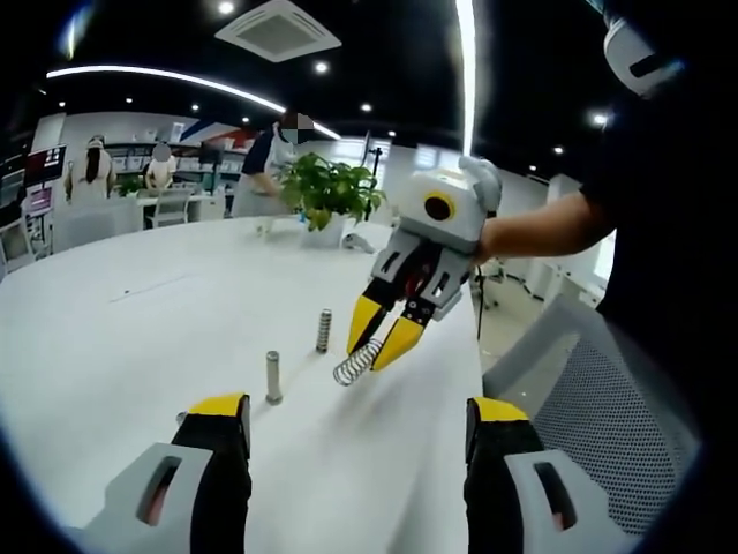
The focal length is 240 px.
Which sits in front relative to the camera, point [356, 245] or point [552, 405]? Point [552, 405]
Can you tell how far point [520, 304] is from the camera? 3.580 meters
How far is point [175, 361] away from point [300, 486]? 0.194 meters
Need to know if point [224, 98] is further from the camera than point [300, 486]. Yep
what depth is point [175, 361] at 0.208 meters
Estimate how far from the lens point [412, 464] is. 0.166 meters
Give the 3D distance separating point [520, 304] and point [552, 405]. 4.207 meters
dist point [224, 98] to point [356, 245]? 5.134 meters
